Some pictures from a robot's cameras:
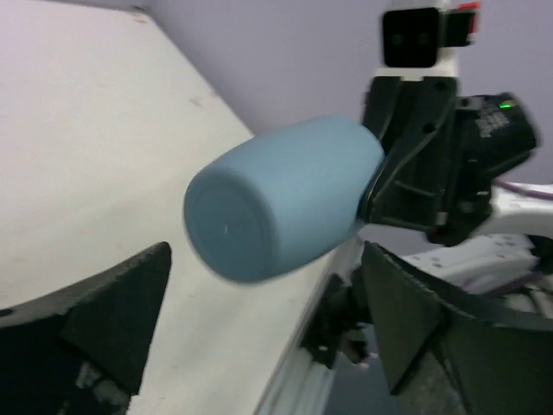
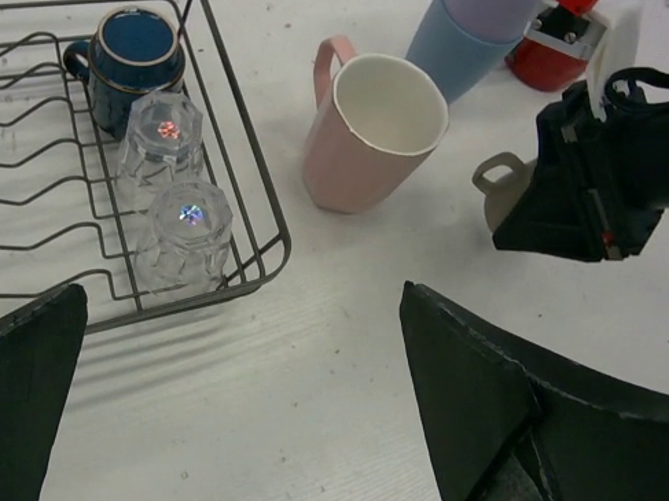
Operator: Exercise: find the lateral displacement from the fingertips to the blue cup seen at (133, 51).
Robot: left 0.075 m
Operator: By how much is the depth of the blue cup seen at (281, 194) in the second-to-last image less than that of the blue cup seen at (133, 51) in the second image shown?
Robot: 0.208 m
